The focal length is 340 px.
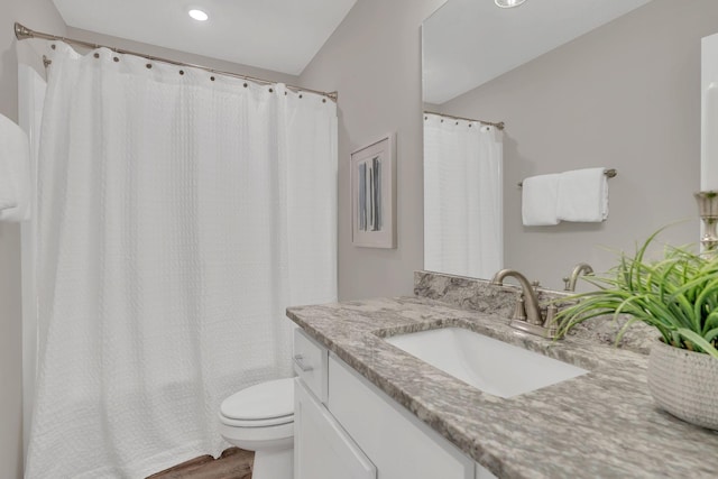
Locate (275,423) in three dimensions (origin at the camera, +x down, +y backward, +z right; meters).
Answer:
(0.76, -1.40, -0.35)

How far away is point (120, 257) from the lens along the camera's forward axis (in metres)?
1.68

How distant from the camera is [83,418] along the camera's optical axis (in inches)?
63.8

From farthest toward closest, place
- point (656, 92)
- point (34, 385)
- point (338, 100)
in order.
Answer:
1. point (338, 100)
2. point (34, 385)
3. point (656, 92)

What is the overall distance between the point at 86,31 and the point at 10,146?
60.5 inches

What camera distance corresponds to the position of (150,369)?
5.74ft

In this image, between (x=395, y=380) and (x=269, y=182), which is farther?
(x=269, y=182)

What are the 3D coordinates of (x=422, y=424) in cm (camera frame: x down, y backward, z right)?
(32, -58, 11)

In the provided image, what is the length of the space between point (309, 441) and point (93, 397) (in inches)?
50.2

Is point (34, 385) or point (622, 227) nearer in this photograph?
point (622, 227)

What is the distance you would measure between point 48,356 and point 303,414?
129 cm

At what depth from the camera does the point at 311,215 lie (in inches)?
84.8

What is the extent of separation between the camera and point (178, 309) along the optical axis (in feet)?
5.93

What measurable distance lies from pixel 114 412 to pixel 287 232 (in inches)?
48.7

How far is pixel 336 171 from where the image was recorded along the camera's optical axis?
224 centimetres

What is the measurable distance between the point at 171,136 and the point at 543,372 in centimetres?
195

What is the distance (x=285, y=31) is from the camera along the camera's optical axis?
2.19m

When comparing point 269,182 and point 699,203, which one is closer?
point 699,203

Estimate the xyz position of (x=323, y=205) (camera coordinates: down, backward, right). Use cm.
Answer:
(-22, -219, -23)

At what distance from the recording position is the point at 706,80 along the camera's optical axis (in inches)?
27.2

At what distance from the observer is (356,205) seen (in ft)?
6.51

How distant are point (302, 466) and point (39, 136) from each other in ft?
5.96

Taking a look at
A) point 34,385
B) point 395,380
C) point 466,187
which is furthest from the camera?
point 34,385
